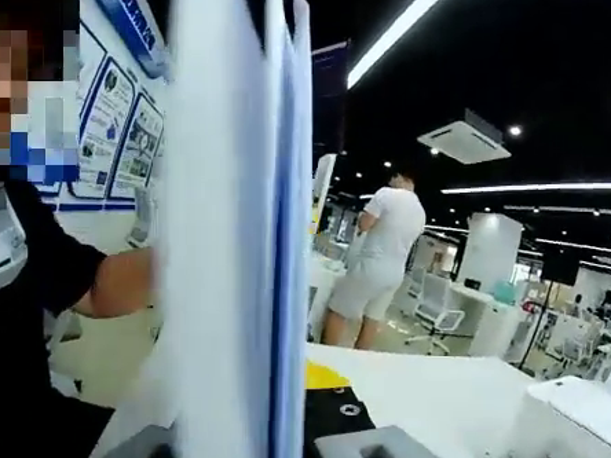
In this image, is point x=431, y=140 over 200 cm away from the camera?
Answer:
yes
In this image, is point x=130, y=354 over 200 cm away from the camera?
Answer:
no
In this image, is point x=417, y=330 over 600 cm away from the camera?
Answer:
no
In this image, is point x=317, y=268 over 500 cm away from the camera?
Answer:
no
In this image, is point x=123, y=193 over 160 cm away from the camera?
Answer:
yes
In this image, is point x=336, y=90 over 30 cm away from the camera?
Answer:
yes
